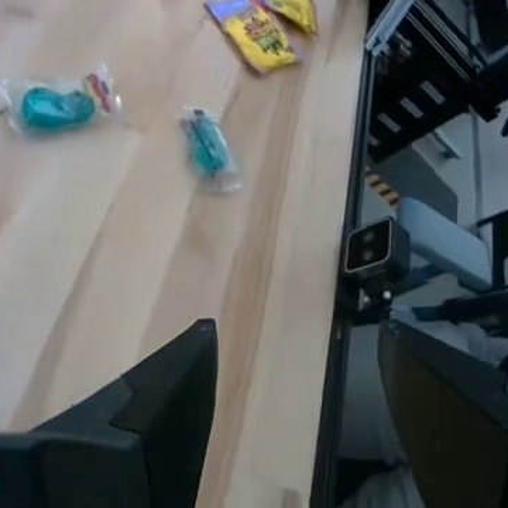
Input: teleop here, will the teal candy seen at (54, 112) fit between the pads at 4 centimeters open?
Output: yes
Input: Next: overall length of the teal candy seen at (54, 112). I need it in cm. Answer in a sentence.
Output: The length of the teal candy seen at (54, 112) is about 4.0 centimeters.
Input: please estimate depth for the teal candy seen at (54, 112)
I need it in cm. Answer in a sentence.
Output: The teal candy seen at (54, 112) is at a depth of 26.1 centimeters.
